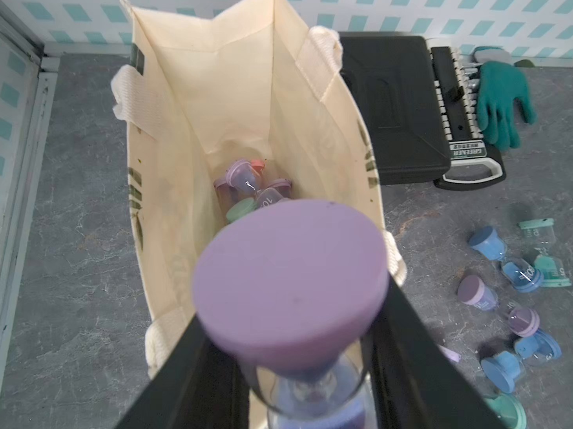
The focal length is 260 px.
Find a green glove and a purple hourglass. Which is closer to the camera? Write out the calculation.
Green glove: pixel (502, 100), depth ≈ 47.7 cm
Purple hourglass: pixel (290, 279), depth ≈ 6.9 cm
Depths: 6.9 < 47.7
Closer to the camera: purple hourglass
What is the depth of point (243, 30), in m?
0.22
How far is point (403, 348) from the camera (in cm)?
6.2
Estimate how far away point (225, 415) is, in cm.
7.2
